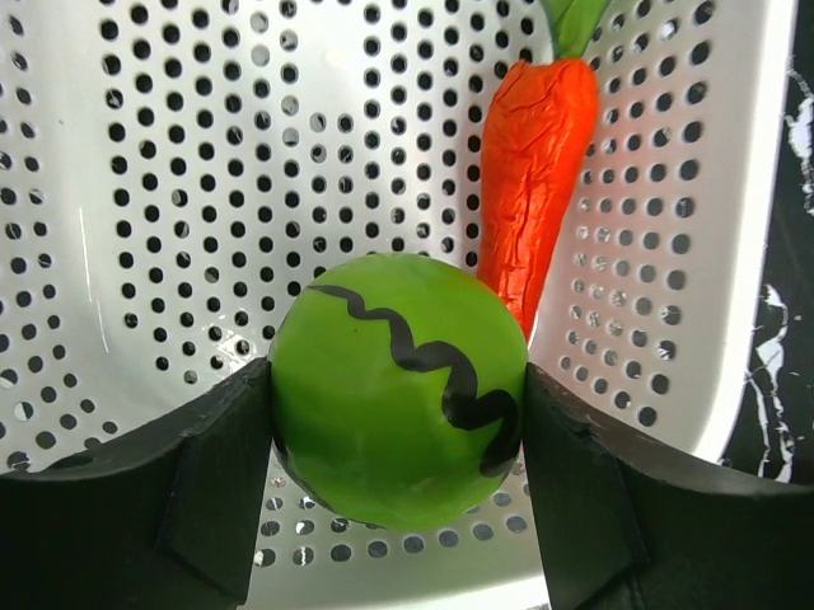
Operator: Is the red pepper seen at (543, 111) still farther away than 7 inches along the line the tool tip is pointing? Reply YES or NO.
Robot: NO
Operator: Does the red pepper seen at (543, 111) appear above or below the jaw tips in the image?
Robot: Above
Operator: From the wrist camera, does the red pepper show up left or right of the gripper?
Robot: Right
